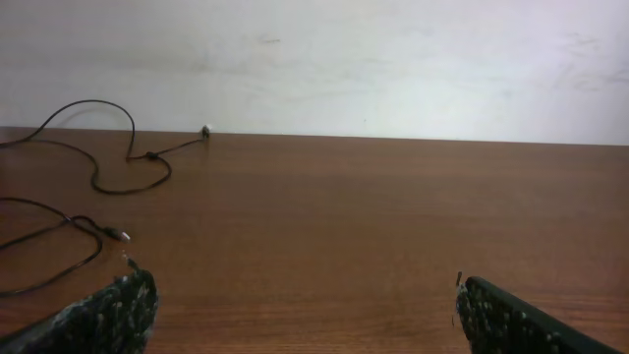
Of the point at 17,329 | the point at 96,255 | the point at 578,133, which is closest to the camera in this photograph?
the point at 17,329

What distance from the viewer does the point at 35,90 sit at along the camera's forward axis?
56.9cm

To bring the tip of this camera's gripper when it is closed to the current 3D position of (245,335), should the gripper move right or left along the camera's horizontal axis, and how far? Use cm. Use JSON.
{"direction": "left", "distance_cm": 5.7}

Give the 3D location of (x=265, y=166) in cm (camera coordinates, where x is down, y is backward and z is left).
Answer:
(-1.7, -50.9, 7.8)

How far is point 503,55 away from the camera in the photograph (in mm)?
566

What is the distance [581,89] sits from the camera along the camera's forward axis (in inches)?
23.70

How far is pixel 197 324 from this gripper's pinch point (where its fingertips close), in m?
0.22

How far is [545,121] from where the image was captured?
0.63 m

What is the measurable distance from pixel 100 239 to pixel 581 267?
0.53 metres

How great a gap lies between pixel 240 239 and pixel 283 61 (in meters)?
0.34

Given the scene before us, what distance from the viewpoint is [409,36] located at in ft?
1.79

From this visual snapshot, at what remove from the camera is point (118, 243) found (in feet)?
1.13

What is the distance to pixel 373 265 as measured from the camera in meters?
0.34

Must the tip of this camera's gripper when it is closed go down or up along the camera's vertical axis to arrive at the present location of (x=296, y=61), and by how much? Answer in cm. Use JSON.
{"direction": "up", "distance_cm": 23.8}

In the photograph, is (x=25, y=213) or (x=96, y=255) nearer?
(x=96, y=255)

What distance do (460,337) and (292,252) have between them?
0.18 meters

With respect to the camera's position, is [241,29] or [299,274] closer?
[299,274]

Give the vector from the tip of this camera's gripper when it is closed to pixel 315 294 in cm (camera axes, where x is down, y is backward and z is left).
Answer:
(7.7, -20.6, -0.2)

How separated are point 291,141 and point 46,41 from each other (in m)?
0.44

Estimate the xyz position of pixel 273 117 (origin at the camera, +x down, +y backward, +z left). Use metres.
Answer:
(-0.115, -0.611, 0.079)

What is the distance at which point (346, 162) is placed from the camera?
53.4 cm

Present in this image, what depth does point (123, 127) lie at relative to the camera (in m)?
0.61

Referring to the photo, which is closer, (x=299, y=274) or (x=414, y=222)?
(x=299, y=274)

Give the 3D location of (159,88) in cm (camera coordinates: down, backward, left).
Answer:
(-16.2, -57.5, 28.2)

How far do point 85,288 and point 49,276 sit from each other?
0.138 ft

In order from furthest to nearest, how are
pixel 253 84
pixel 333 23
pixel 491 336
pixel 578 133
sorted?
pixel 578 133
pixel 253 84
pixel 333 23
pixel 491 336

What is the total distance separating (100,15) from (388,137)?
1.786ft
